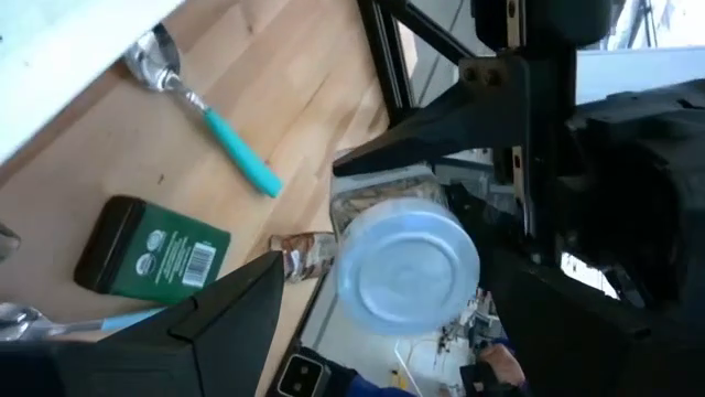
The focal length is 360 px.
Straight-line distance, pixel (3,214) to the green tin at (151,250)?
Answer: Taking depth into account, pixel (3,214) and the green tin at (151,250) are 7.0 cm apart.
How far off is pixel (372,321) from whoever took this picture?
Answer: The distance from the camera to pixel (372,321) is 11.5 cm.
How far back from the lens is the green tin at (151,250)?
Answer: Relative to the camera, the green tin at (151,250) sits at a depth of 22.0 cm.
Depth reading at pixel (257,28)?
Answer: The distance between the lens and pixel (257,28) is 31.6 cm.
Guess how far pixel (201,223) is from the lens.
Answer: Pixel (201,223) is at a depth of 25.2 cm.
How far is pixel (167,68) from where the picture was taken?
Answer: Seen from the camera, pixel (167,68) lies at a depth of 23.2 cm.
